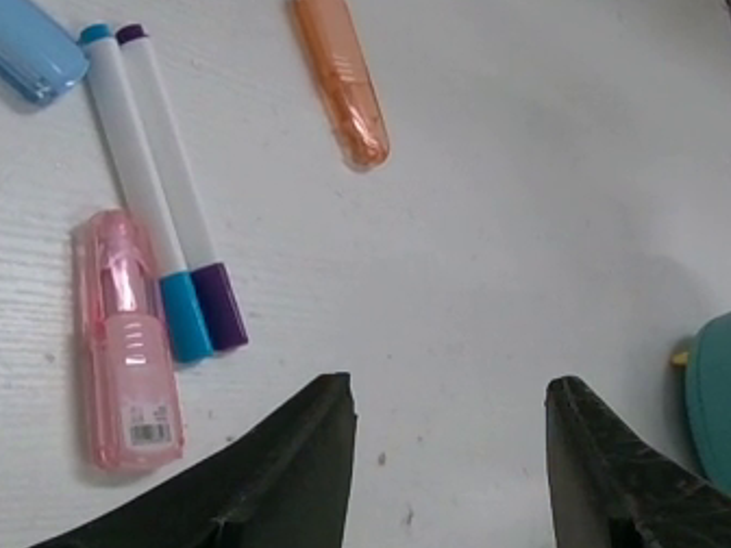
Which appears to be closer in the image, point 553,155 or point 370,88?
point 370,88

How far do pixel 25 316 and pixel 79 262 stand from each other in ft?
0.085

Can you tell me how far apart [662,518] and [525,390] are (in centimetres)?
35.1

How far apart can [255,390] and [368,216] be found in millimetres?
106

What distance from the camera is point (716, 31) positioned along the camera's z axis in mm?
806

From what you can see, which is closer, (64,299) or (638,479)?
(638,479)

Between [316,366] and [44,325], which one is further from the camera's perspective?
[316,366]

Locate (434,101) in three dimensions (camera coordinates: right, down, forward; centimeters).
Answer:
(3.7, -9.0, 44.7)

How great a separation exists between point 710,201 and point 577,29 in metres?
0.188

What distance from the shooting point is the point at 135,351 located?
0.916ft

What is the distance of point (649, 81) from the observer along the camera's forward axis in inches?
25.63

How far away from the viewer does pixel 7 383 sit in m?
0.261

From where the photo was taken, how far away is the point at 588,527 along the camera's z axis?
0.286 ft

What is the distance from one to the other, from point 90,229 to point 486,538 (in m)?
0.211

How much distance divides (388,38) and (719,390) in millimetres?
280

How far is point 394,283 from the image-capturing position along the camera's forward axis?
0.385 metres

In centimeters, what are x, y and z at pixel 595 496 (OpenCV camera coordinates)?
(2.4, 2.3, 8.7)

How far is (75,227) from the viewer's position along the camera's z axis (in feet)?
0.957

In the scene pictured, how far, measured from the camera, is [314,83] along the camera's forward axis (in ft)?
1.278

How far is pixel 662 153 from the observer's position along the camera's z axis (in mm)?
626

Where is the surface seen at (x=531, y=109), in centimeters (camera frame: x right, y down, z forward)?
(10.2, -10.0, 51.4)

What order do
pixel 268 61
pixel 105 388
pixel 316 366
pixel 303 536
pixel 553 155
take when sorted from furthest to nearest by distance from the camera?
pixel 553 155
pixel 268 61
pixel 316 366
pixel 105 388
pixel 303 536

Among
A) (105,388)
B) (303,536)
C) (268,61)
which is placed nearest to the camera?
(303,536)
